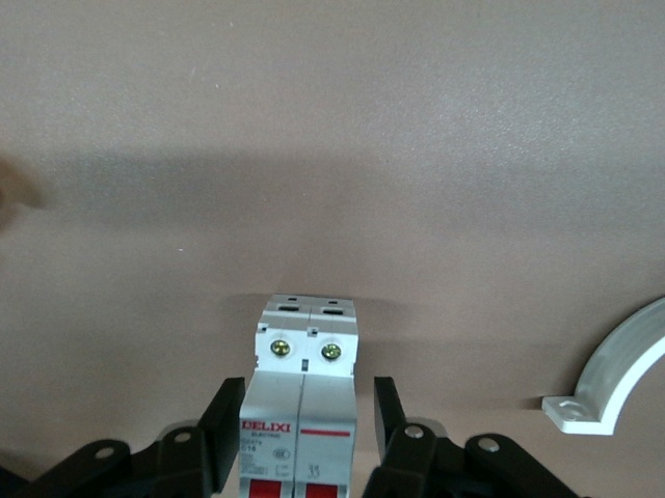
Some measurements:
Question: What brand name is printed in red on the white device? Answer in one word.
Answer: DELIXI

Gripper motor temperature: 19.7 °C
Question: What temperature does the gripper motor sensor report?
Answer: The gripper motor temperature is 19.7 °C.

Question: Can you tell me whether pixel (117, 35) or the circuit breaker at (304, 399) is closer to the camera?
Answer: The circuit breaker at (304, 399).

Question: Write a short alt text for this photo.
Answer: A white circuit breaker sits between the black jaws of a gripper, with a curved white part off to the right.

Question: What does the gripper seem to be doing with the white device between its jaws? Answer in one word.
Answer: Grasping

